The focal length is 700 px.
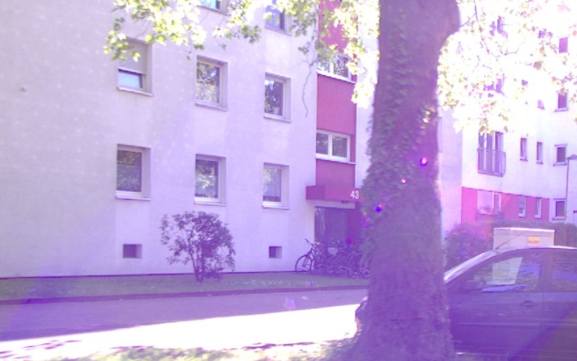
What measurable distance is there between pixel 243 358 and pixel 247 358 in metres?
0.04

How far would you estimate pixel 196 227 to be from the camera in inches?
653

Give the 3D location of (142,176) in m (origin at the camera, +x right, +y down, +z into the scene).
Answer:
(-3.99, -0.09, 19.50)

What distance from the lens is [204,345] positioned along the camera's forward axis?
27.0 ft

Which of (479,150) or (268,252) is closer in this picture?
(268,252)

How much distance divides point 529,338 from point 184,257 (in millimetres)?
13454

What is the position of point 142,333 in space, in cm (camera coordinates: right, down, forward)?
(-192, 194, 918)

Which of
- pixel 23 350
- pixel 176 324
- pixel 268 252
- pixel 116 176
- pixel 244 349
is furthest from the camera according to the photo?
pixel 268 252

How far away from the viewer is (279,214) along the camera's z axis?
2256 cm

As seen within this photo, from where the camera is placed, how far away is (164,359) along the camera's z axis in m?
6.95

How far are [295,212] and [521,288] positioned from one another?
14145mm

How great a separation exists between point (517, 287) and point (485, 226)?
2033cm

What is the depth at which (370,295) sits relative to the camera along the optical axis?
664 cm

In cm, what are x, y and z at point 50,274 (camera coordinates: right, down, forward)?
(-580, 224, 1728)

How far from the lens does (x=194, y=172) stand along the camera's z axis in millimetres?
20344

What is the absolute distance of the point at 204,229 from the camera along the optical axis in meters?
16.8

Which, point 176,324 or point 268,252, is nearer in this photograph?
point 176,324

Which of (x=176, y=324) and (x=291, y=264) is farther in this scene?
(x=291, y=264)

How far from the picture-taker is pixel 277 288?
624 inches

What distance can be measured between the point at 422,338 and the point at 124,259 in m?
13.7

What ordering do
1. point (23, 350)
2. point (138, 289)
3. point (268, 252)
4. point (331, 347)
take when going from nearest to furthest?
1. point (331, 347)
2. point (23, 350)
3. point (138, 289)
4. point (268, 252)

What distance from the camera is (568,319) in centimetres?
778

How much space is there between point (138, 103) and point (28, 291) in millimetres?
7816
